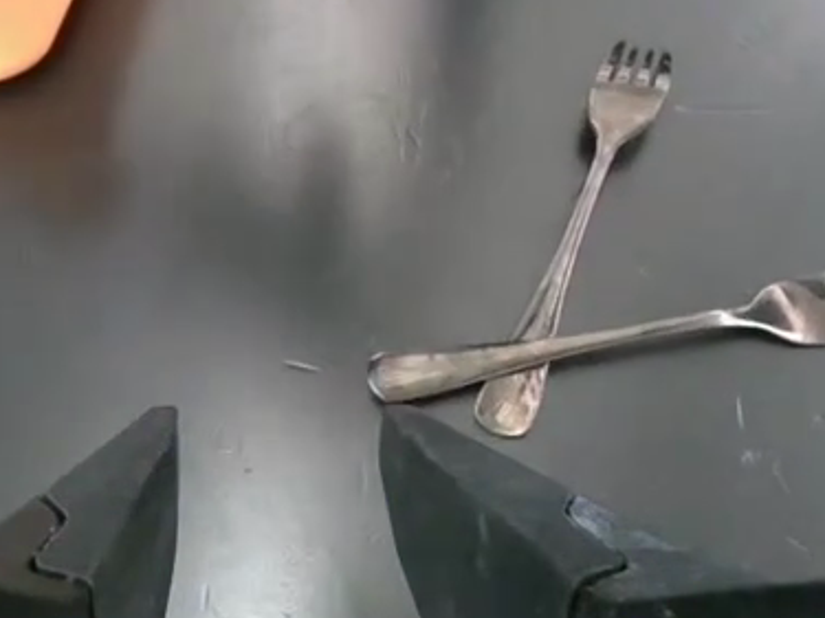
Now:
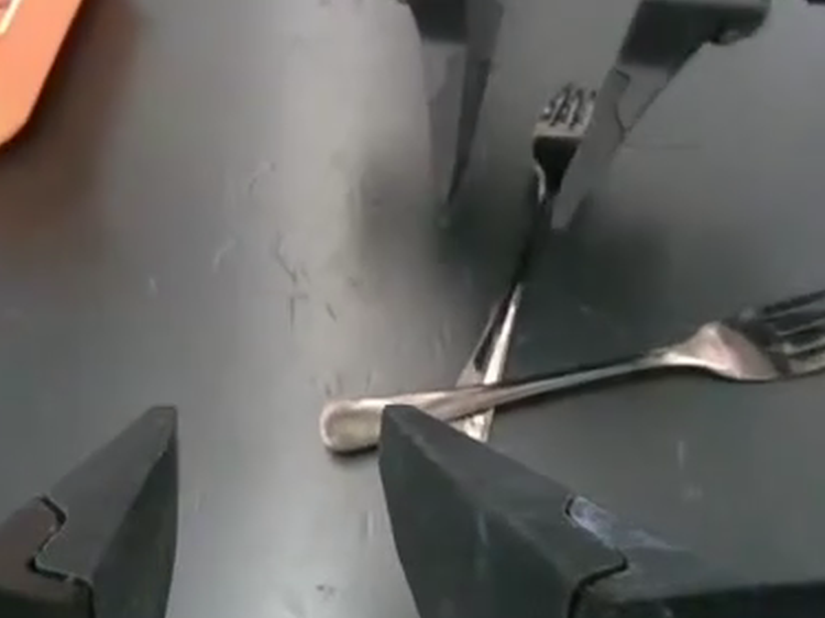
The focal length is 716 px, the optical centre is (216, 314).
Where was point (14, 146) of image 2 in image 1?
[32, 75]
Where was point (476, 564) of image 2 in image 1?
on the gripper
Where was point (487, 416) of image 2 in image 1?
[541, 372]
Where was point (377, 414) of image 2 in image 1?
[424, 366]
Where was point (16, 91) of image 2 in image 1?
[40, 15]
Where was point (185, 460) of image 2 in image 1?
[221, 408]
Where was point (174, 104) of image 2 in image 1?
[205, 40]
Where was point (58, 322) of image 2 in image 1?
[81, 261]
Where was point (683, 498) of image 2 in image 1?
[744, 460]
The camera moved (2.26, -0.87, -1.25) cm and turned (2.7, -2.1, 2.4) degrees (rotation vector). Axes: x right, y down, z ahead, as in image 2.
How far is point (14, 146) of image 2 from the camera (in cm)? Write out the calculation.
In image 1: (32, 75)
Lens distortion: small
With the camera's turn undone = (32, 75) rotated by (-2.7, 2.1, -2.4) degrees = (53, 121)
Parallax in x = 53 − 14 = 39 px
Pixels from centre = 53 − 216 = -163 px
Depth = (focal length × move right − pixels from centre × move ahead) ÷ parallax = (716 × 2.26 − (-163) × (-1.25)) ÷ 39 = (1618.16 − 203.75) ÷ 39 = 1414.41 ÷ 39 = 36.3 cm
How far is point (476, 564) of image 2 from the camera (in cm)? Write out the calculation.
In image 1: it moves with the camera, so can't triangulate
Depth ≈ 7.5 cm
